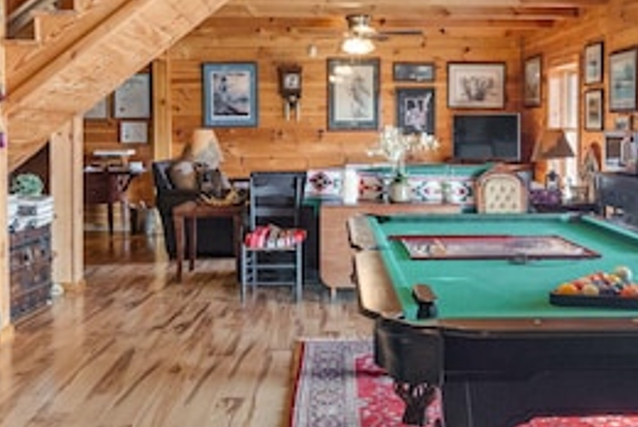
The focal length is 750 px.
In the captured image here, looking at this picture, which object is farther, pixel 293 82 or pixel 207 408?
pixel 293 82

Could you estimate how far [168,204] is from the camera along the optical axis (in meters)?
7.06

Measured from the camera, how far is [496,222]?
3.74 m

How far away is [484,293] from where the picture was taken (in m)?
2.32

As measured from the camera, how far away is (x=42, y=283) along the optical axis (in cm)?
570

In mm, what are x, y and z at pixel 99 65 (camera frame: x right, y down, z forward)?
(-1649, -1139, 5730)

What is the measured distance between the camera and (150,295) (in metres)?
6.00

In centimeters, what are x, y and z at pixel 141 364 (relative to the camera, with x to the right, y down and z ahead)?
(-96, 81, 427)

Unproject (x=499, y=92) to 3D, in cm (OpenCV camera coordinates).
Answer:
(241, -163, 974)

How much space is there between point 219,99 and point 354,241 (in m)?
7.04

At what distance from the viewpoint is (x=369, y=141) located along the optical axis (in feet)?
32.0

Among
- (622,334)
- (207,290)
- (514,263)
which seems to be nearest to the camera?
(622,334)

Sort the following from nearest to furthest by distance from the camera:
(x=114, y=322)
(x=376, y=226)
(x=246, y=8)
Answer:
(x=376, y=226) → (x=114, y=322) → (x=246, y=8)

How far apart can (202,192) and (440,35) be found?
14.1 ft

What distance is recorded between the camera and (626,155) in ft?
17.5

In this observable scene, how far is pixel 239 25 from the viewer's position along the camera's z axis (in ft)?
29.9

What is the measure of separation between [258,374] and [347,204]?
2.08 m

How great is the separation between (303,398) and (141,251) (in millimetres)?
4843

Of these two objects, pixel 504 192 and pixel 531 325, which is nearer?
pixel 531 325

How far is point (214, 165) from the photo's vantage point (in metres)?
7.61

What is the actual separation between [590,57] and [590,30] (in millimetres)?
356

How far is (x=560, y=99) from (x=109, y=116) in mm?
5719

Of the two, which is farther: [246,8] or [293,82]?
[293,82]
